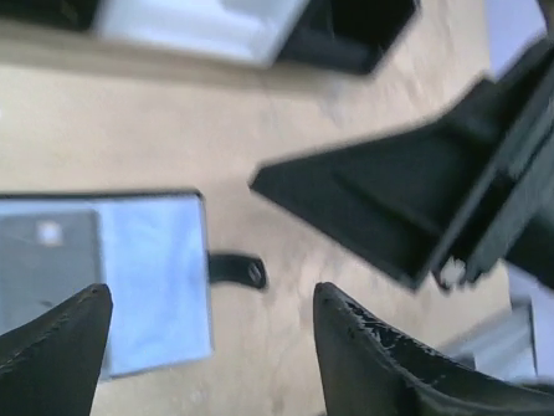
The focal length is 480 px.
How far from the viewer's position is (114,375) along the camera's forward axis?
0.842 feet

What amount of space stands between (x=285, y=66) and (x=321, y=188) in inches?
8.05

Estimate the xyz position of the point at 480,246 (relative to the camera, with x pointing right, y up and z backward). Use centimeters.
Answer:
(7.6, -1.5, -18.8)

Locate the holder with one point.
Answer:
[63,276]

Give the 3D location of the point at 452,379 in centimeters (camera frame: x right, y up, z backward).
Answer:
(2.7, -2.7, -7.7)

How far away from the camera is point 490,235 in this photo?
18.7cm

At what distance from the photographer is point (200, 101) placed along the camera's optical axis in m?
0.32

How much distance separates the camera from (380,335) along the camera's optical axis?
101 millimetres

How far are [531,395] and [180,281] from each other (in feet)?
0.75

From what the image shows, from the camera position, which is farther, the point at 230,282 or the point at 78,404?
the point at 230,282

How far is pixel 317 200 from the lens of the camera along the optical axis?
0.20m

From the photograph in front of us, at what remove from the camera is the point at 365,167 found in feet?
0.64

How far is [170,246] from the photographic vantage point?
0.906ft

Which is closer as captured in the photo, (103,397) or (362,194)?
(362,194)

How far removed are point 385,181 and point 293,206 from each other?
0.04 meters

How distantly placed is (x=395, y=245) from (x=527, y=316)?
598 millimetres

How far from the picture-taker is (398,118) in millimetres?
490

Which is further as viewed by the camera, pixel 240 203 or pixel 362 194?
pixel 240 203
